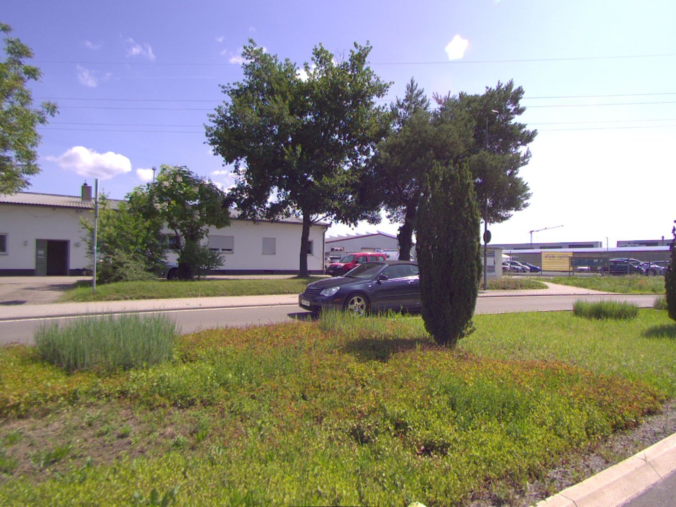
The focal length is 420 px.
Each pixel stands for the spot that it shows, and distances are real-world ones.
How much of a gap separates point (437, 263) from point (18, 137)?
2015 cm

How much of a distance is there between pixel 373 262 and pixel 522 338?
21533 mm

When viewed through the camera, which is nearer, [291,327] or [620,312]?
[291,327]

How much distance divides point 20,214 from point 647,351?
98.8 feet

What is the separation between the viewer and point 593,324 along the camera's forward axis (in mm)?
9303

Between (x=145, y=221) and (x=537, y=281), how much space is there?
1921cm

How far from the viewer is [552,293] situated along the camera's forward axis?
58.0 feet

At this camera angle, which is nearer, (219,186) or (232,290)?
(232,290)

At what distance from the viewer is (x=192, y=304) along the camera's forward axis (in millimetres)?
11672

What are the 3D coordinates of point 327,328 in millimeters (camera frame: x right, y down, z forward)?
(-186, 1231, 7094)

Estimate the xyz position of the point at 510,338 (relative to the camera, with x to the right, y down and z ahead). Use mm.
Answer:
(3036, 1438, 7338)

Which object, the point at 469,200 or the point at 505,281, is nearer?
the point at 469,200

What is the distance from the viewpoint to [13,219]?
24.5 m

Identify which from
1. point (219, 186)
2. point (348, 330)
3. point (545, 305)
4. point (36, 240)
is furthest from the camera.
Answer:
point (36, 240)

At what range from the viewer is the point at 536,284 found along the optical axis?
2178cm

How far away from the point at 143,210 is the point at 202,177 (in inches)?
115

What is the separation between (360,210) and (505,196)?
703 cm

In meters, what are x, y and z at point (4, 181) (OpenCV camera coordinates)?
(-14.23, -2.96, 17.75)

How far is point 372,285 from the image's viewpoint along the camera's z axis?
34.9ft

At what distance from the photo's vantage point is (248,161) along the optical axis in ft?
70.8

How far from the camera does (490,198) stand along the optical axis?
2079cm

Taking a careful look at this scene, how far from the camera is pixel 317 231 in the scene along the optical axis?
3549 cm

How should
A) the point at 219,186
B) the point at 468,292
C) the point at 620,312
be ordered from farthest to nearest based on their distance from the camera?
the point at 219,186
the point at 620,312
the point at 468,292
